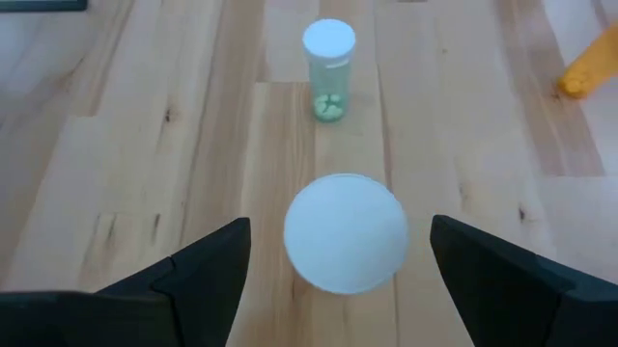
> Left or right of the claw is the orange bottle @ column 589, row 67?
Pretty sure it's right.
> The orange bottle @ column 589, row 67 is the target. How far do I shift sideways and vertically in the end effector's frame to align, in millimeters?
Go 165 mm right and 53 mm up.
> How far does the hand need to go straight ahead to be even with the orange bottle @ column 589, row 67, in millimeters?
Approximately 112 mm.
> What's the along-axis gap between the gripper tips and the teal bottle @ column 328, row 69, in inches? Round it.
Approx. 3 in.
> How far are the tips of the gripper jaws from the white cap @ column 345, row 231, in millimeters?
The gap is 5 mm.
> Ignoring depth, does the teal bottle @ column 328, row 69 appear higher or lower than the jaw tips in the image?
The teal bottle @ column 328, row 69 is higher in the image.
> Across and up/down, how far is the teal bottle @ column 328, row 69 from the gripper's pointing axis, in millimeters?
Shift 2 mm left and 52 mm up.
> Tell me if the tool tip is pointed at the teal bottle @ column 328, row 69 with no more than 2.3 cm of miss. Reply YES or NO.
NO
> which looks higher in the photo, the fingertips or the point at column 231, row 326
The fingertips are higher in the photo.
